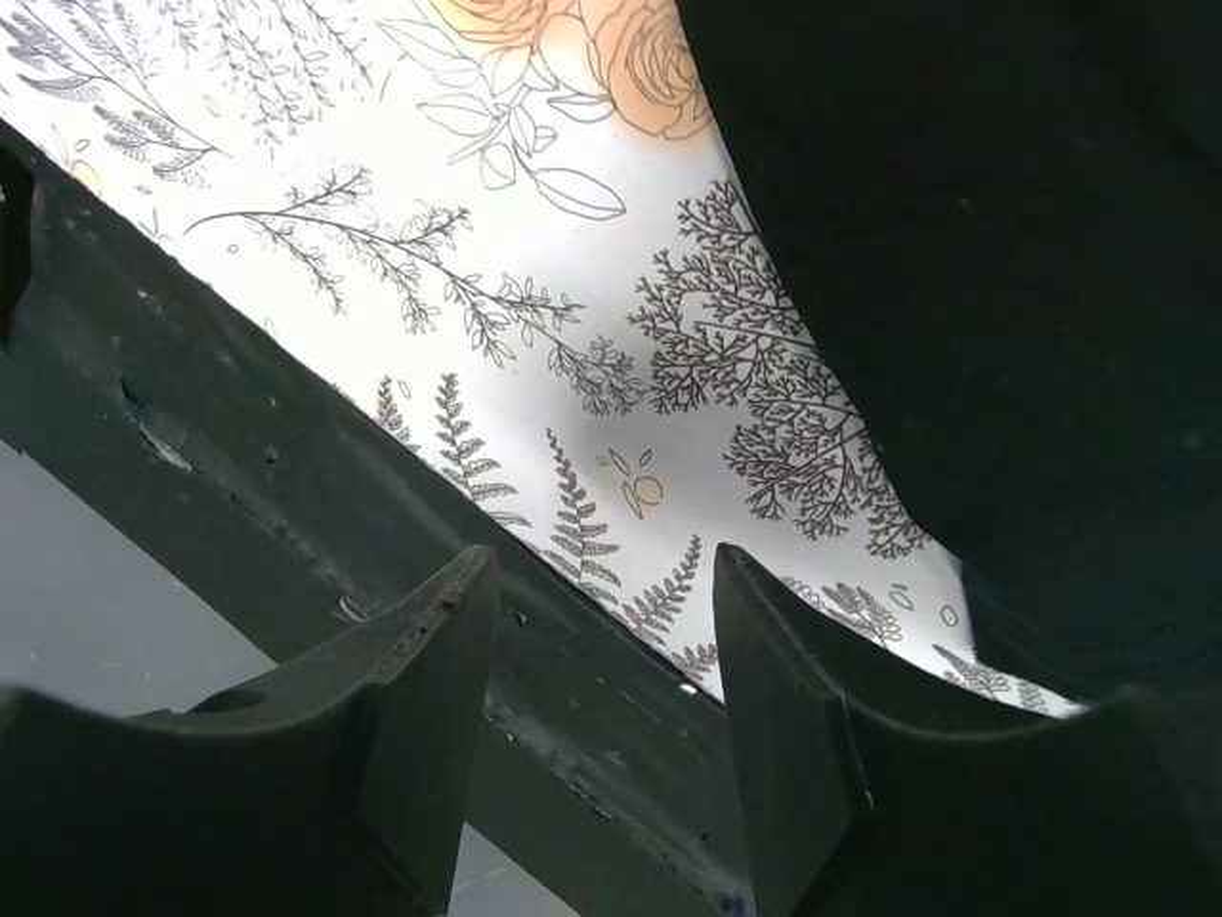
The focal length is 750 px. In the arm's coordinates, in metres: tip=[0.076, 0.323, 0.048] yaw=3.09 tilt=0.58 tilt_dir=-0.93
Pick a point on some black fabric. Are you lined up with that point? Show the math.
Black fabric: at (982, 182)
Spot straight below the gripper: (660, 492)
Offset right in the picture ≈ 0.055 m
Offset up in the picture ≈ 0.071 m
Picture right, in the arm's axes = (cos(yaw), sin(yaw)) = (cos(3.09), sin(3.09)) = (-0.999, 0.052)
Picture up, in the arm's axes = (-sin(yaw), cos(yaw)) = (-0.052, -0.999)
Move = offset right × picture right + offset up × picture up = 0.055 × (-0.999, 0.052) + 0.071 × (-0.052, -0.999) = (-0.059, -0.068) m
Goal = tip + move = (0.076, 0.323) + (-0.059, -0.068) = (0.017, 0.255) m
Length of the move = √((-0.059)² + (-0.068)²) = 0.090 m
Lined up (within 0.02 m)? 0.090 ≥ 0.02, so no
